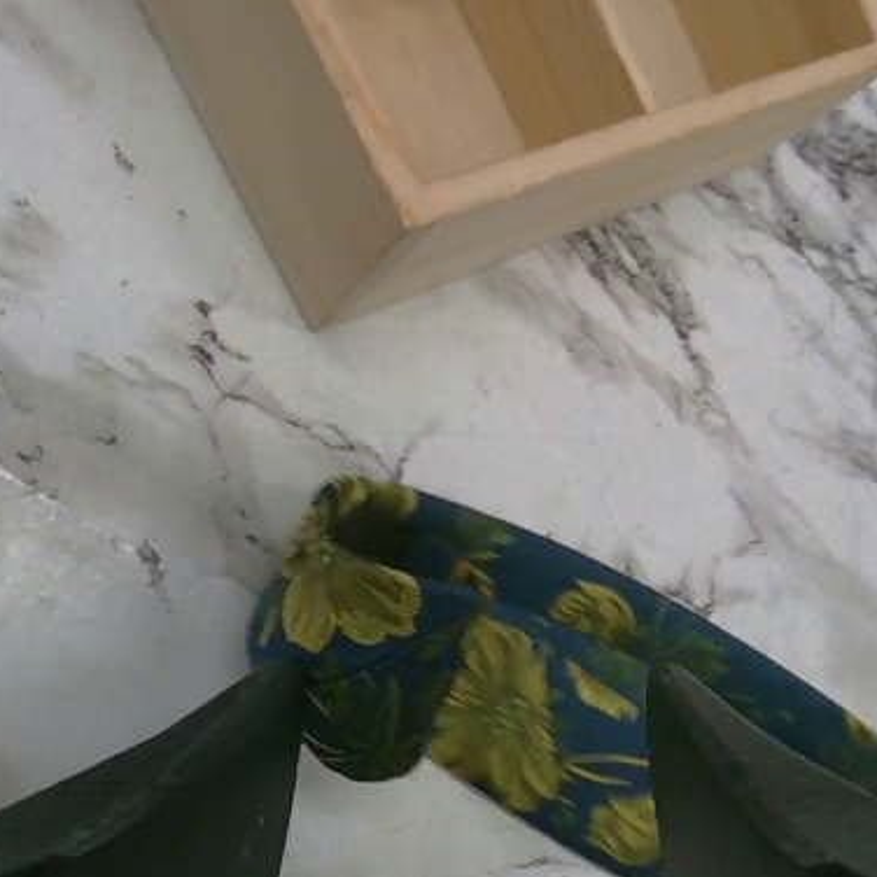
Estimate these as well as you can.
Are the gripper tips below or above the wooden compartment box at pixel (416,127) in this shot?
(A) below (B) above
A
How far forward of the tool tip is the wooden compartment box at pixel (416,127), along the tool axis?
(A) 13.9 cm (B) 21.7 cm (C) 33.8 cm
A
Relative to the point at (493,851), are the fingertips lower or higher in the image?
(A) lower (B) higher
B
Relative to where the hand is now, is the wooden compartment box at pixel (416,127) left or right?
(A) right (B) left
B
